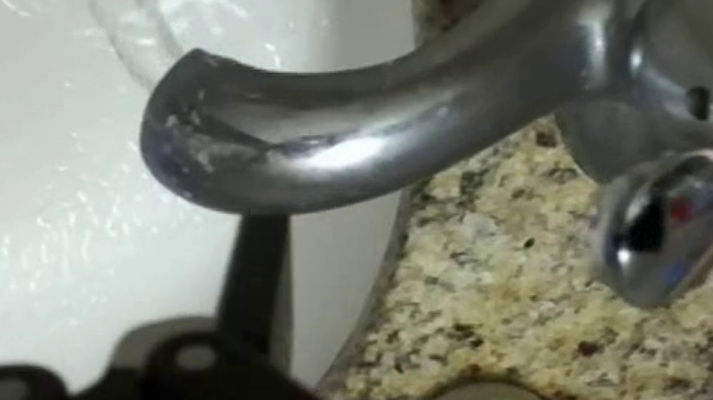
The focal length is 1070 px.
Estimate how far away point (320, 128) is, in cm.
23.9
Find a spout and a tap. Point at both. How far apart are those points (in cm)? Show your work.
Spout: at (269, 144), depth: about 23.9 cm
Tap: at (645, 35), depth: about 25.2 cm
Gap across the image: about 9.1 cm
Depth gap = 25.2 - 23.9 = 1.3 cm
Straight-line distance = sqrt(gap across the image^2 + depth gap^2) = sqrt(9.1^2 + 1.3^2) = 9.2 cm
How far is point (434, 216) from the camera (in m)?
0.349
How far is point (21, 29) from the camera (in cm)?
43.4
